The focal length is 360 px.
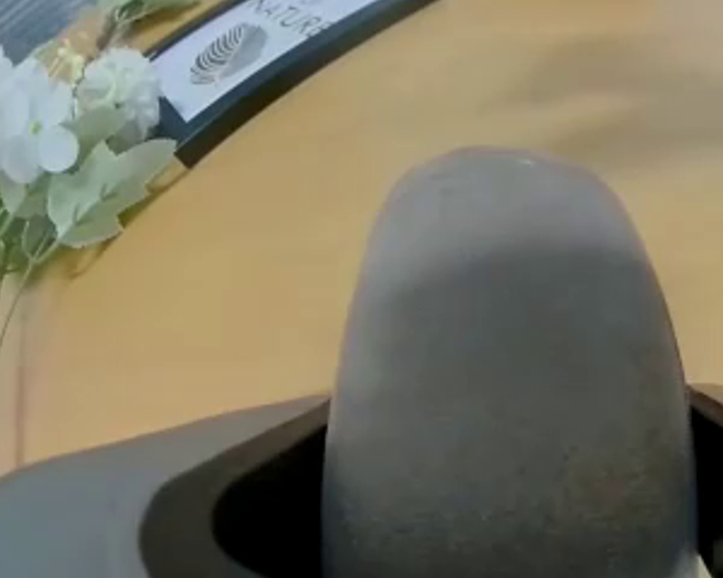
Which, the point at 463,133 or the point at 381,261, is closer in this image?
the point at 381,261

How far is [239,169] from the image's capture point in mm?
184

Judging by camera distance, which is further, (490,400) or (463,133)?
(463,133)

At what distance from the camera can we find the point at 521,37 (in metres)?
0.17

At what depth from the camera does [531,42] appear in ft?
0.55

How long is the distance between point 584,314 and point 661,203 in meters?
0.10

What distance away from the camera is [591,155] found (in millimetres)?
131

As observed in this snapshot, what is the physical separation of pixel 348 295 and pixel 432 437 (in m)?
0.08

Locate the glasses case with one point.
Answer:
(504, 391)

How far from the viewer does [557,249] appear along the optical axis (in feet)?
0.26

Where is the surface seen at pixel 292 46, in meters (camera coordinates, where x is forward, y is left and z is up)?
(0.199, 0.051, 0.141)

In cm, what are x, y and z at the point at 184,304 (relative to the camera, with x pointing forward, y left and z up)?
(16.4, 7.6, -0.8)

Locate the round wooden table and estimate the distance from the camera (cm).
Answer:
(685, 150), 11.6 cm

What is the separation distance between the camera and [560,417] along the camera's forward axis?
6.0cm

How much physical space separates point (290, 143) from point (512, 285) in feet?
0.48

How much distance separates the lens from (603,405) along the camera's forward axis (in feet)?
0.19

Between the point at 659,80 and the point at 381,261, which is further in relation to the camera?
the point at 659,80

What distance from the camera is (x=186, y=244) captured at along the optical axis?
17.6cm

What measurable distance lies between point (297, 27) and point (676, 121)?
24.2cm
